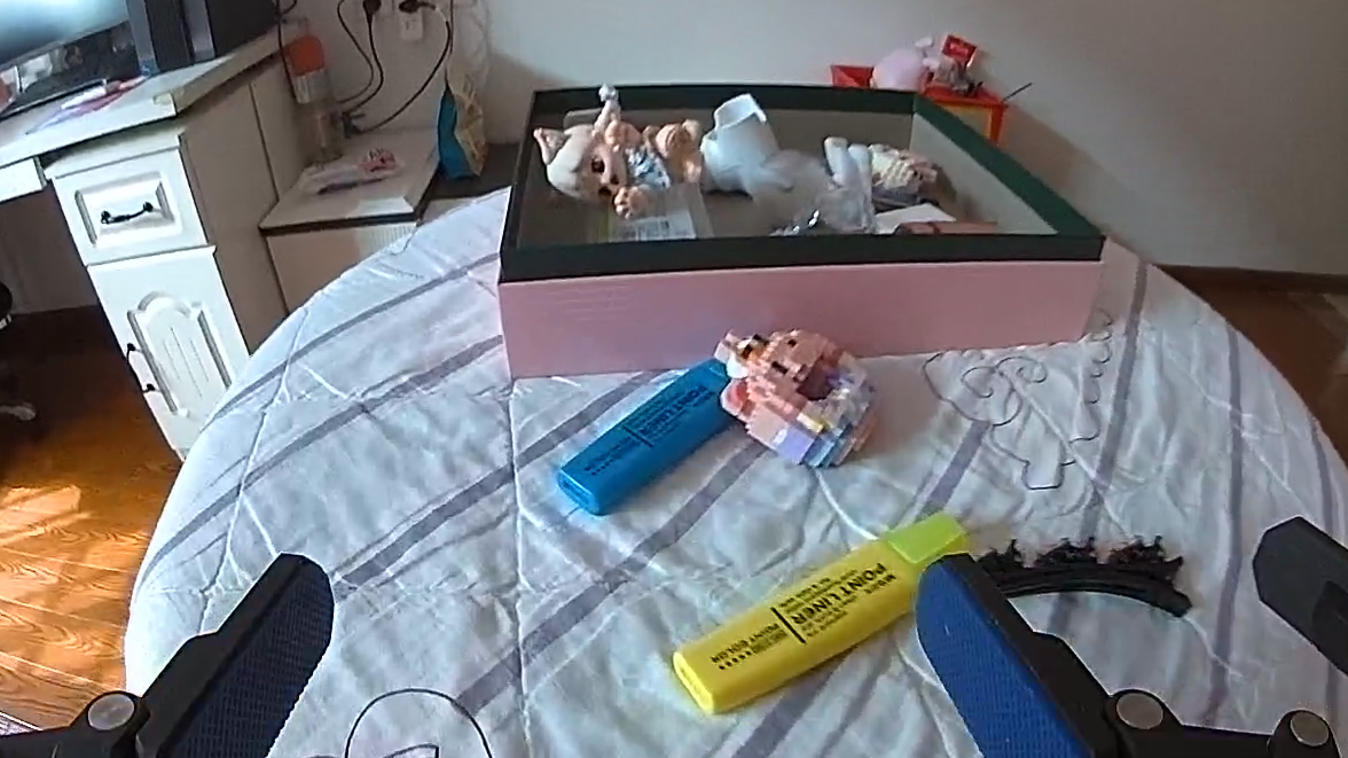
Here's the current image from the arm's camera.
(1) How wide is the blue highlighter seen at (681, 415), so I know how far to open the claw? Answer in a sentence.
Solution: I'd put it at 0.024 m.
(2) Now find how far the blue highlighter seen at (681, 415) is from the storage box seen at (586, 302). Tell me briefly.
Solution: Somewhere around 0.058 m.
